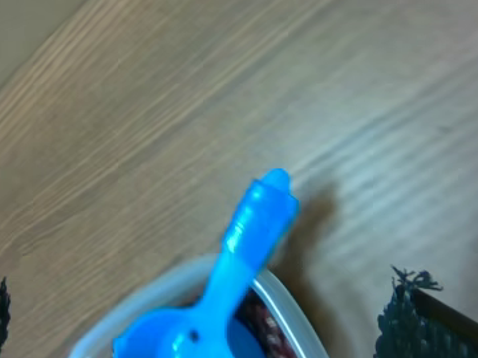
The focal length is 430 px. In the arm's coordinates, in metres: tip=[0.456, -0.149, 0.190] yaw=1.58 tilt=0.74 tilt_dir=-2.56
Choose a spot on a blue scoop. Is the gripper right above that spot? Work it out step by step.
Blue scoop: pixel (186, 349)
Where the gripper would land: (342, 256)
Gap right in the image ~ -0.071 m
Gap up in the image ~ -0.047 m
Image right, in the arm's axes = (cos(yaw), sin(yaw)) = (cos(1.58), sin(1.58)) = (-0.009, 1.000)
Image up, in the arm's axes = (-sin(yaw), cos(yaw)) = (-1.000, -0.009)
Move = gap right * image right + gap up * image up = -0.071 * (-0.009, 1.000) + (-0.047) * (-1.000, -0.009) = (0.048, -0.071) m
New position = tip + move = (0.456, -0.149) + (0.048, -0.071) = (0.504, -0.220) m
Length of the move = sqrt(0.048**2 + (-0.071)**2) = 0.086 m
Lined up (within 0.02 m)? 0.086 >= 0.02, so no
